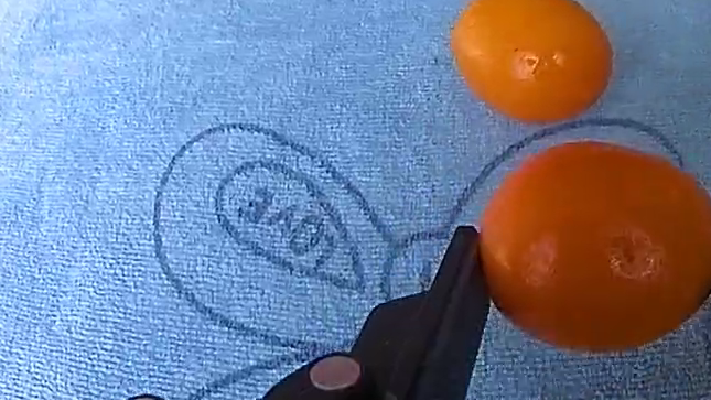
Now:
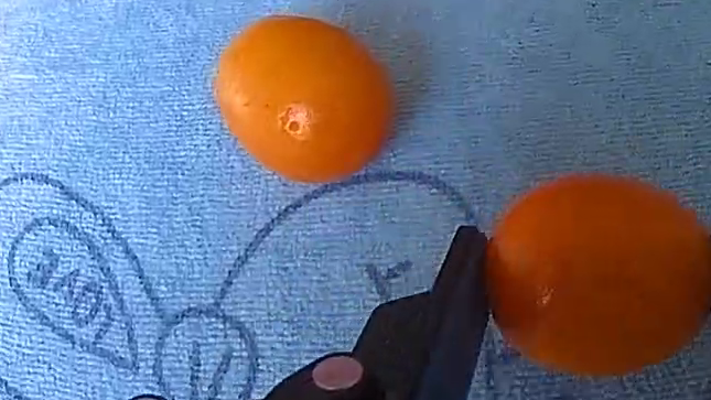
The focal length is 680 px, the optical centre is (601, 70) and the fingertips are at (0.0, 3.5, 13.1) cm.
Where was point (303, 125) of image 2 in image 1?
[539, 73]
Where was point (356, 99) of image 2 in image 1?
[585, 53]
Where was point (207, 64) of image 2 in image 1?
[419, 33]
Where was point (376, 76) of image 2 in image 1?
[600, 36]
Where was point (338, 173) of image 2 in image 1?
[564, 116]
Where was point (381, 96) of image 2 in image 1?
[605, 52]
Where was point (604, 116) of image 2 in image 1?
out of view
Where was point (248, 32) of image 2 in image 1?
out of view
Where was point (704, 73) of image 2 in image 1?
out of view
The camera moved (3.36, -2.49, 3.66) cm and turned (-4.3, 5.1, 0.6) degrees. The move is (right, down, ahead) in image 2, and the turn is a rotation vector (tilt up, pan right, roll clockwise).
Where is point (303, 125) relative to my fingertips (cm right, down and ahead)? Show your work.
In image 1: (539, 73)
Lens distortion: too large to triangulate
Depth: about 13.3 cm
Right of the camera: about -6.3 cm
Down from the camera: about 1.2 cm
Offset = (right, down, depth) - fingertips = (-6.3, 1.2, 13.3) - (0.0, 3.5, 13.1) = (-6.3, -2.3, 0.2) cm
If I closed now, would that point be between the fingertips? no
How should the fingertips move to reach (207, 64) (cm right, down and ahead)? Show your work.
In image 1: (419, 33)
Lens distortion: too large to triangulate
Depth: about 16.8 cm
Right of the camera: about -11.1 cm
Down from the camera: about -0.2 cm
Offset = (right, down, depth) - fingertips = (-11.1, -0.2, 16.8) - (0.0, 3.5, 13.1) = (-11.1, -3.7, 3.7) cm
If I closed now, would that point be between the fingertips? no
